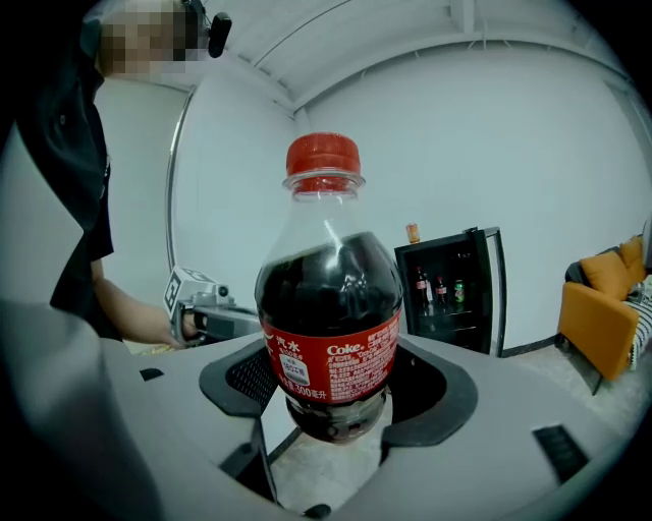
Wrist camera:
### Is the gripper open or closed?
The gripper is closed around a bottle.

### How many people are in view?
One person.

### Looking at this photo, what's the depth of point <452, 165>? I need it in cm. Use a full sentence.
The camera sees point <452, 165> at a depth of 77.7 cm.

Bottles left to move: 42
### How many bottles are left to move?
There are 42 bottles left to move.

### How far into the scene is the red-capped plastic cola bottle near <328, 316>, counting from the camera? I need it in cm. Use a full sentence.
From the look of it, the red-capped plastic cola bottle near <328, 316> is 5.7 cm from the camera.

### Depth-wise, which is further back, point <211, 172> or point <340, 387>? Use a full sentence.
Out of point <211, 172> and point <340, 387>, the one further from the camera is point <211, 172>.

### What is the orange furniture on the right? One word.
Sofa

